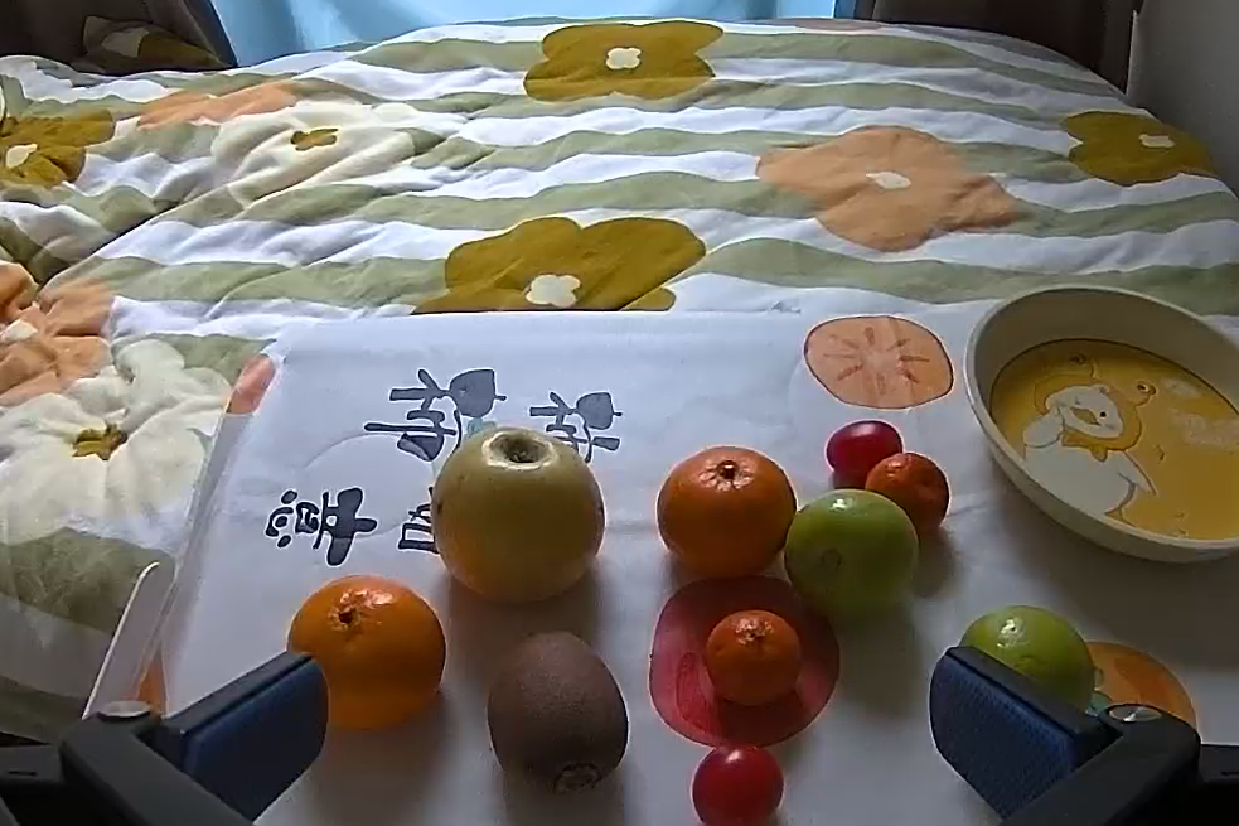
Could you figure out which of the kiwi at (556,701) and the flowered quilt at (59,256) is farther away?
The flowered quilt.
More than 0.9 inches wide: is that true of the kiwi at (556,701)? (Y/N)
Y.
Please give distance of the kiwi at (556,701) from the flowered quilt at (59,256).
39.5 inches.
